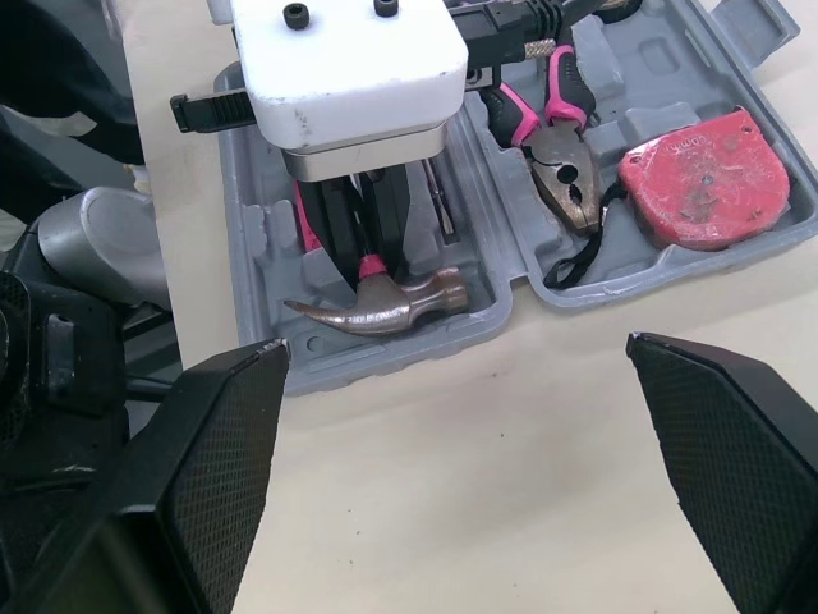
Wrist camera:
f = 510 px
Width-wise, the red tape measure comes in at 6.0 cm.
